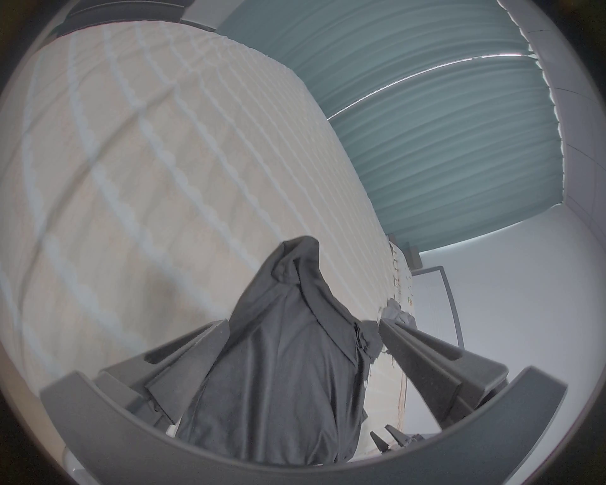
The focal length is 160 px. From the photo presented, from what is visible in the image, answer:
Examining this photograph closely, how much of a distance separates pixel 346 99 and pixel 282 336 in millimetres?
1587

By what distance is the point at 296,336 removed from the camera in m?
0.234

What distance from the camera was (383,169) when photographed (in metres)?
1.314

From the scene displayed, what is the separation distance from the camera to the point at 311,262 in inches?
10.00

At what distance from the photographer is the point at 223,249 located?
0.184 m

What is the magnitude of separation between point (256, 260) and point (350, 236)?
409 millimetres

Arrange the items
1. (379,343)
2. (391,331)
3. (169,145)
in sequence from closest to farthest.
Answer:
(391,331)
(169,145)
(379,343)

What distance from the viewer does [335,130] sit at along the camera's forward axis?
1.251 metres

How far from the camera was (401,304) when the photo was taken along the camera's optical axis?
93.6 centimetres

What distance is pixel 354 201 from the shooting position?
0.759 m

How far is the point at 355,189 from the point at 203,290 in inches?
35.25

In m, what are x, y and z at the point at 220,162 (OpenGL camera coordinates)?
(-0.118, 0.115, -0.207)

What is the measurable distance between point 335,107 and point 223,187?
4.715ft

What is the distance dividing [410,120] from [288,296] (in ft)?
5.160

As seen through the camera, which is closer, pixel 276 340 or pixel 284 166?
pixel 276 340

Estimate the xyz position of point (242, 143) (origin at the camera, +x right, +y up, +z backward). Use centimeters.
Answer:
(-10.6, 17.4, -25.2)

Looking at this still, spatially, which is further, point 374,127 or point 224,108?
point 374,127

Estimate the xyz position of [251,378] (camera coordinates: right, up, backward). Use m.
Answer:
(-0.060, -0.161, -0.154)

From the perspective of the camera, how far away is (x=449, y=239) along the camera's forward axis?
4.787 ft

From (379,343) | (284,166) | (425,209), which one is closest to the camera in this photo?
(284,166)

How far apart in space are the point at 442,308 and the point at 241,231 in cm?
158.2

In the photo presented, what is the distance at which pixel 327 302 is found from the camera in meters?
0.317
